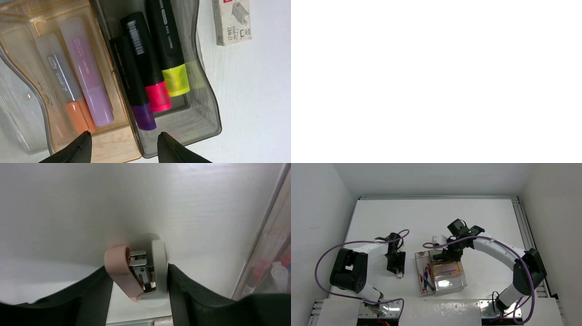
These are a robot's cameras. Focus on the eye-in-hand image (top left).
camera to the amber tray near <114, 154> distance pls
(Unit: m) Its depth is about 0.220 metres.
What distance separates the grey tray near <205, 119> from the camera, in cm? It's about 22.2 centimetres away.
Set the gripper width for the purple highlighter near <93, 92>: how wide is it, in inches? About 0.9 inches across.
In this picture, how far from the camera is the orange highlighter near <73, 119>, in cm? Its depth is about 23.9 centimetres.
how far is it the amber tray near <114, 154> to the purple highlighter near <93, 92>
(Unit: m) Around 0.069 metres.
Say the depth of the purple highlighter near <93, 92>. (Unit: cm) Somewhere near 22.8 centimetres.
